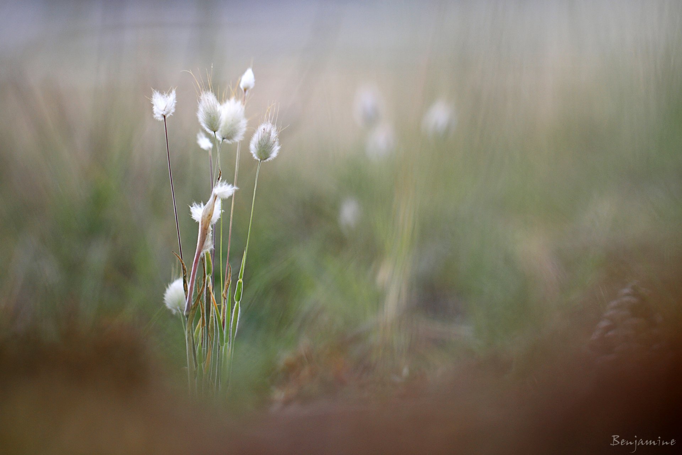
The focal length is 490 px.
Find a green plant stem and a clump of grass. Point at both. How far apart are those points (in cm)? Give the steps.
Green plant stem: at (240, 279), depth ≈ 28.3 cm
Clump of grass: at (207, 300), depth ≈ 28.6 cm
Difference across the image ≈ 2.3 cm
Depth difference = 28.6 - 28.3 = 0.3 cm
Total distance = √(difference across the image² + depth difference²) = √(2.3² + 0.3²) = 2.3 cm
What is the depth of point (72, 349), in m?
0.263
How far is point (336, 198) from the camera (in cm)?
31.6
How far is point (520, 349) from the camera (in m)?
0.318
